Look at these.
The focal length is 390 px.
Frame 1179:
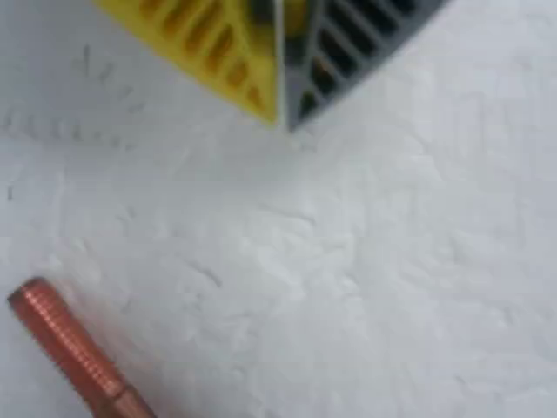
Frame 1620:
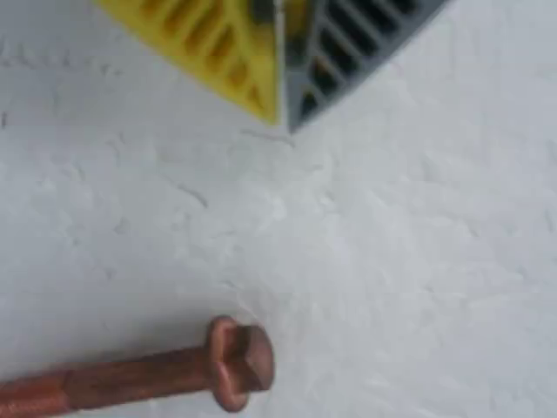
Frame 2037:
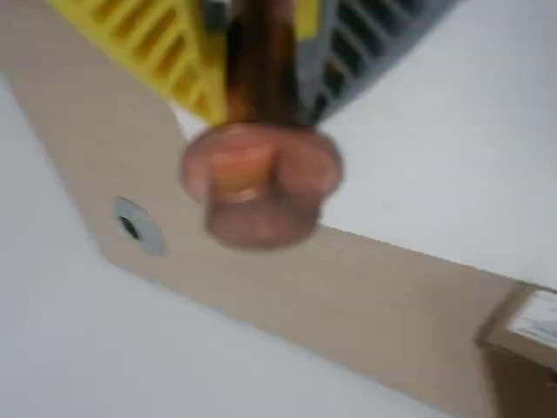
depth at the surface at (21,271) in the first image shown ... 5.6 inches
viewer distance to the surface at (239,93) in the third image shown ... 3.5 inches
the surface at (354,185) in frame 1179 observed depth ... 5.9 inches
